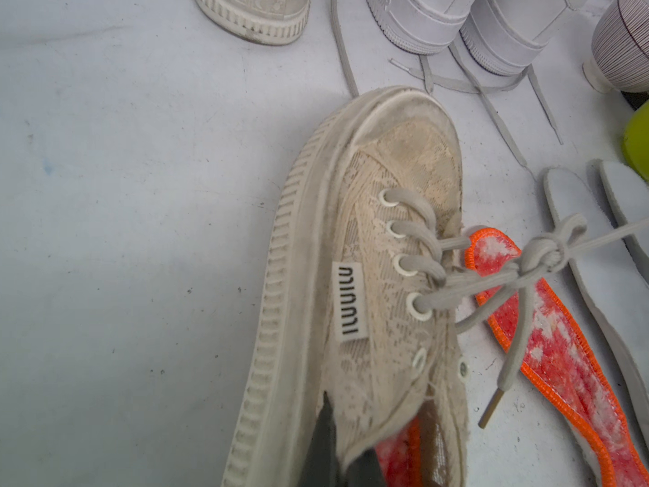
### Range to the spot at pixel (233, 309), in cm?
Approximately 15.7 centimeters.

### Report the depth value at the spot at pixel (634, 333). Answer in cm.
The depth is 23.3 centimeters.

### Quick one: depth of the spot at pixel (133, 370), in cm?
Somewhere near 13.6 centimeters.

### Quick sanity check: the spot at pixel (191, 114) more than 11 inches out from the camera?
Nope

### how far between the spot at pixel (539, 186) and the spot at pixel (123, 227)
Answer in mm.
Estimated: 325 millimeters.

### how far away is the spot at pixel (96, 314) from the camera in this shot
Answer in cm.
13.7 centimeters from the camera.

